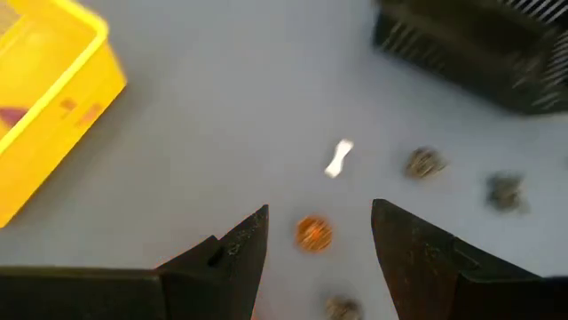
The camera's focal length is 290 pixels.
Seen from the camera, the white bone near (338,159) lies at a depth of 7.8 inches.
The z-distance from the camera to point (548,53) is 8.8 inches.
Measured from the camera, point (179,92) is 8.2 inches away.
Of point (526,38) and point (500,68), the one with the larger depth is point (526,38).
